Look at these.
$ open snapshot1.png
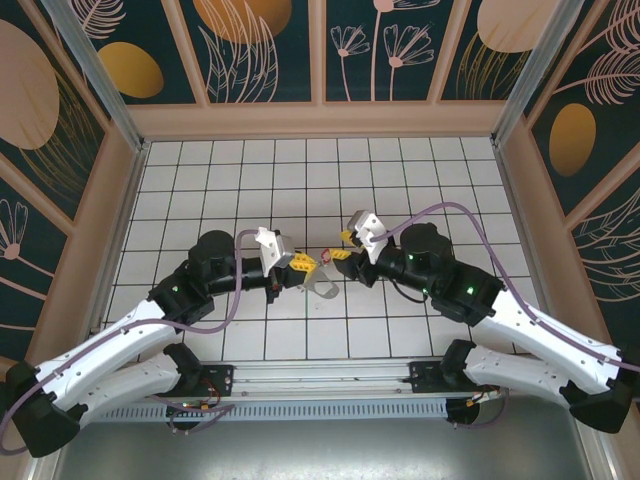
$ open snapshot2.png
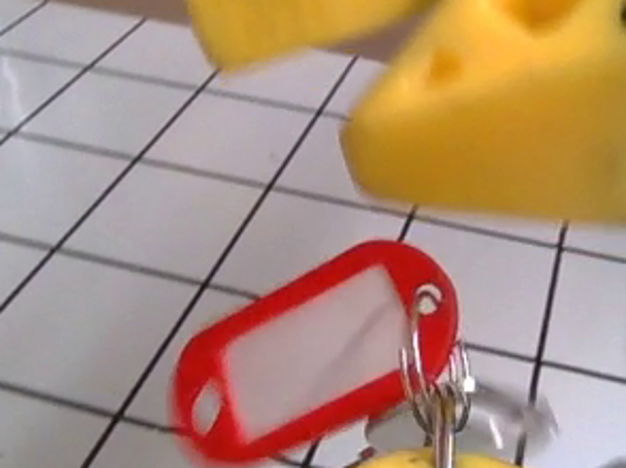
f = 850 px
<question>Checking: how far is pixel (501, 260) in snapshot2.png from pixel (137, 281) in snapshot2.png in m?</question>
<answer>My estimate is 0.222 metres.</answer>
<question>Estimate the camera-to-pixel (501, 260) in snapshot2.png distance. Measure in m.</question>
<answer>Around 0.523 metres.</answer>
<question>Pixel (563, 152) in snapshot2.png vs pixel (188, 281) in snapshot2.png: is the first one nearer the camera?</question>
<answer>Yes</answer>
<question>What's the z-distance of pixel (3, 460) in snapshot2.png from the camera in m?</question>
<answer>Maybe 0.429 metres.</answer>
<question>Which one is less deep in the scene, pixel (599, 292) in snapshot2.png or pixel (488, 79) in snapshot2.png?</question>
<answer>Pixel (488, 79) in snapshot2.png, I think.</answer>
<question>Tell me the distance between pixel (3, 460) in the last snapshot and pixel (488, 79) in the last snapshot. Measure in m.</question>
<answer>I'd say 0.397 metres.</answer>
